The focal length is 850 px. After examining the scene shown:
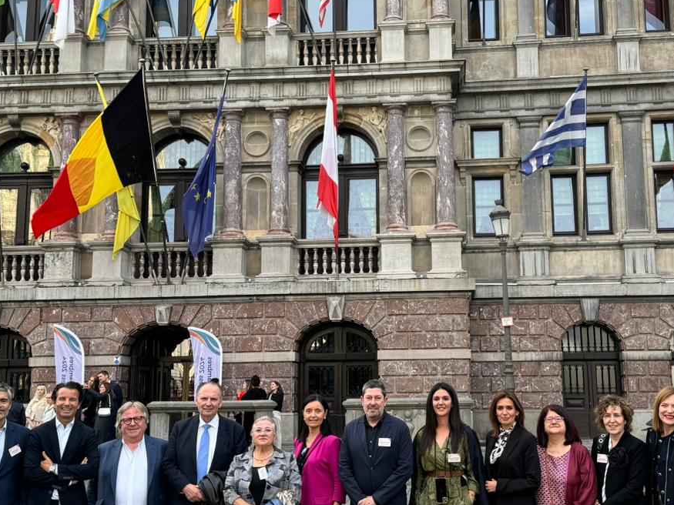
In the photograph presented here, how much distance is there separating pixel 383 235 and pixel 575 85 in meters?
6.86

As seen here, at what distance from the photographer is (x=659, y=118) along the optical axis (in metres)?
22.5

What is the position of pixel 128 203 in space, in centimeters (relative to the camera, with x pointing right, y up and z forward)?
(-480, 113, 2007)

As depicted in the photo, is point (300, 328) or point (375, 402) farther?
point (300, 328)

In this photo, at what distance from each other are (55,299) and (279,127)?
23.0 ft

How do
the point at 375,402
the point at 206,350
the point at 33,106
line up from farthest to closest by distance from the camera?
the point at 33,106 → the point at 206,350 → the point at 375,402

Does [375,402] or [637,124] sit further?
[637,124]

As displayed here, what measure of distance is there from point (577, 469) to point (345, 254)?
48.7ft

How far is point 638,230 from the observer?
2173cm

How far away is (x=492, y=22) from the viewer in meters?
23.8

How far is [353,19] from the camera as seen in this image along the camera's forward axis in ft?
77.1

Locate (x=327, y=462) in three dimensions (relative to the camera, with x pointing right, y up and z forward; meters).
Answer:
(-0.07, -1.70, 6.92)

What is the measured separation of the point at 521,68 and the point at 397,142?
4473mm

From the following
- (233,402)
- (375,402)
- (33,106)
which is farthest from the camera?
(33,106)

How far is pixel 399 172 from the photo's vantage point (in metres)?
21.3

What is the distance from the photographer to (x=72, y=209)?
18.1m

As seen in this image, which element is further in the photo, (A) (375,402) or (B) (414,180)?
(B) (414,180)

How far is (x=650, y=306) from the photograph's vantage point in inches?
832

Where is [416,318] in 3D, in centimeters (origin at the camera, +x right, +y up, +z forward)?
(192, -158, 2041)

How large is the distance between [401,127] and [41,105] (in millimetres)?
9397

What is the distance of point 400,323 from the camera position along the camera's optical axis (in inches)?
804

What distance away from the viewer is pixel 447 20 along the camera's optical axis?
21733 mm

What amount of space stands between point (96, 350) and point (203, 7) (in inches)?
345
